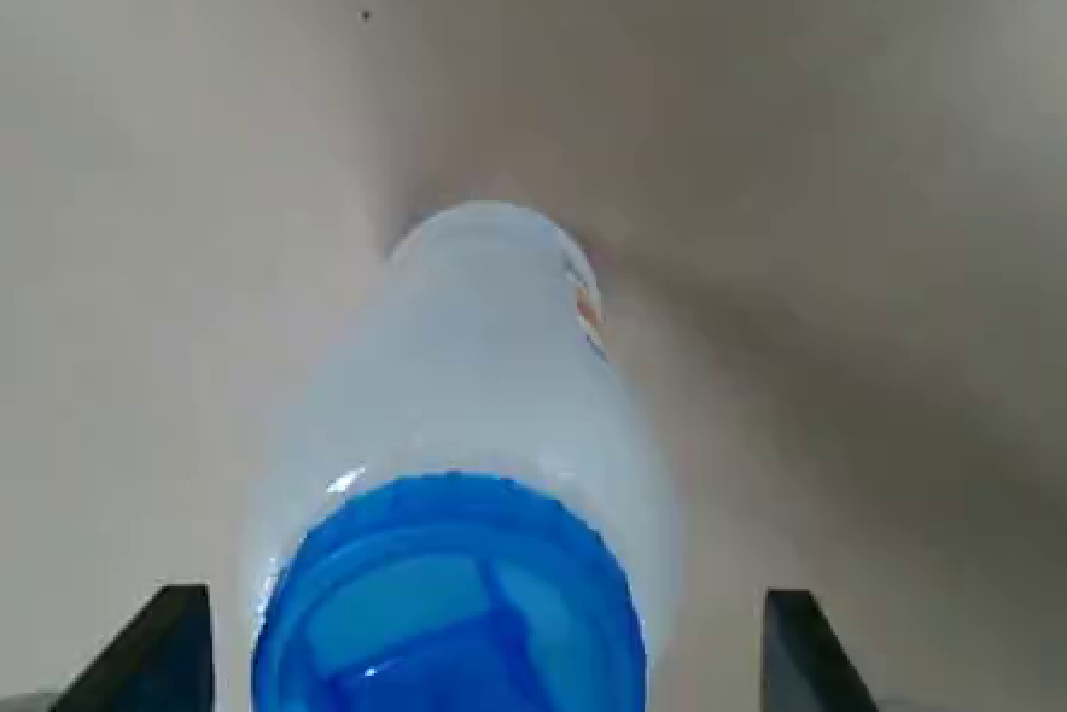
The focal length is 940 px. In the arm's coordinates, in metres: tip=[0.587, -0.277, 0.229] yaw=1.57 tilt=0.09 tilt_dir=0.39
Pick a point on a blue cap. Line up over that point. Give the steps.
Blue cap: pixel (447, 652)
Spot straight below the gripper: (492, 604)
Offset right in the picture ≈ -0.005 m
Offset up in the picture ≈ 0.004 m
Picture right, in the arm's axes = (cos(yaw), sin(yaw)) = (cos(1.57), sin(1.57)) = (0.001, 1.000)
Picture up, in the arm's axes = (-sin(yaw), cos(yaw)) = (-1.000, 0.001)
Move = offset right × picture right + offset up × picture up = -0.005 × (0.001, 1.000) + 0.004 × (-1.000, 0.001) = (-0.004, -0.005) m
Target = tip + move = (0.587, -0.277) + (-0.004, -0.005) = (0.583, -0.282) m
Length of the move = √((-0.004)² + (-0.005)²) = 0.006 m
Lined up before the move (within 0.02 m)? 0.006 < 0.02, so yes
